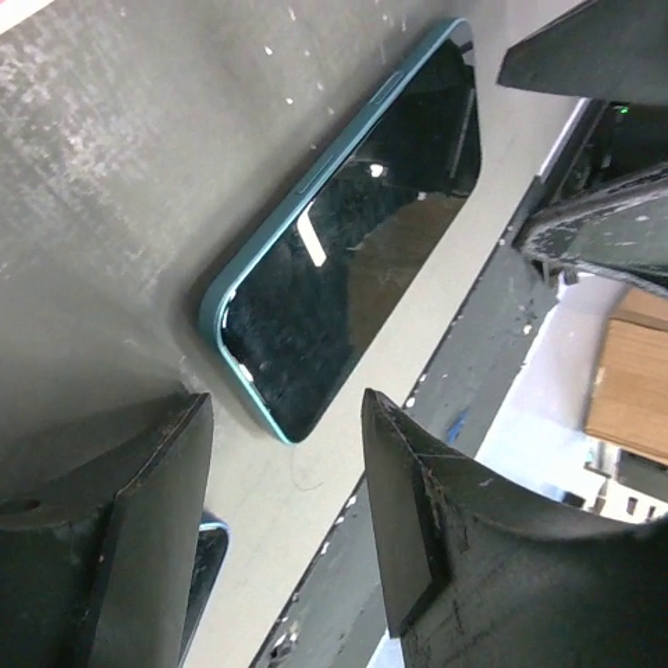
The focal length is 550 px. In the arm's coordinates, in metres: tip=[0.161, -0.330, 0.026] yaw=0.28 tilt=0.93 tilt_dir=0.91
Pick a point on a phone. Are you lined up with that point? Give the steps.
Phone: pixel (301, 302)
Spot straight below the gripper: (257, 393)
Gap right in the picture ~ 0.017 m
Gap up in the picture ~ 0.023 m
Picture right, in the arm's axes = (cos(yaw), sin(yaw)) = (cos(0.28), sin(0.28)) = (0.961, 0.276)
Picture up, in the arm's axes = (-sin(yaw), cos(yaw)) = (-0.276, 0.961)
Move = gap right * picture right + gap up * picture up = 0.017 * (0.961, 0.276) + 0.023 * (-0.276, 0.961) = (0.010, 0.027) m
Target = tip + move = (0.161, -0.330) + (0.010, 0.027) = (0.171, -0.303) m
Distance to move = sqrt(0.010**2 + 0.027**2) = 0.029 m
Lined up (within 0.02 m)? 0.029 >= 0.02, so no
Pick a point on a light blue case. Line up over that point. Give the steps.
Light blue case: pixel (223, 288)
Spot straight below the gripper: (257, 393)
Gap right in the picture ~ -0.010 m
Gap up in the picture ~ 0.033 m
Picture right, in the arm's axes = (cos(yaw), sin(yaw)) = (cos(0.28), sin(0.28)) = (0.961, 0.276)
Picture up, in the arm's axes = (-sin(yaw), cos(yaw)) = (-0.276, 0.961)
Move = gap right * picture right + gap up * picture up = -0.010 * (0.961, 0.276) + 0.033 * (-0.276, 0.961) = (-0.019, 0.029) m
Target = tip + move = (0.161, -0.330) + (-0.019, 0.029) = (0.142, -0.301) m
Distance to move = sqrt((-0.019)**2 + 0.029**2) = 0.035 m
Lined up before moving (within 0.02 m)? 0.035 >= 0.02, so no
